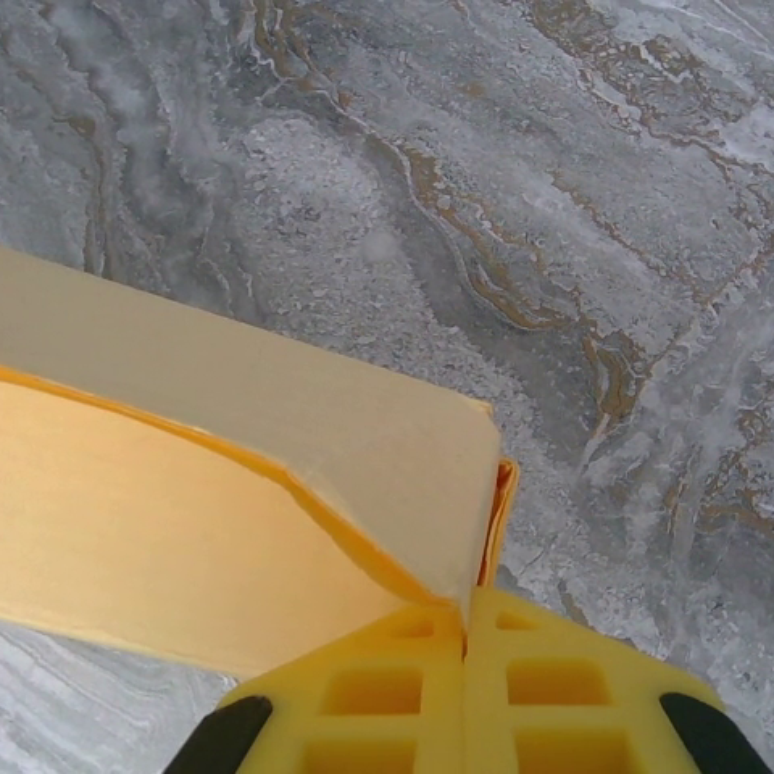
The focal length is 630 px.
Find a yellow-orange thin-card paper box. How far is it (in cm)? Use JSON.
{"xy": [176, 482], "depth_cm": 8.4}
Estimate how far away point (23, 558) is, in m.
0.084
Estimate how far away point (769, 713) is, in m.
0.194
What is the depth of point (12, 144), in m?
0.216
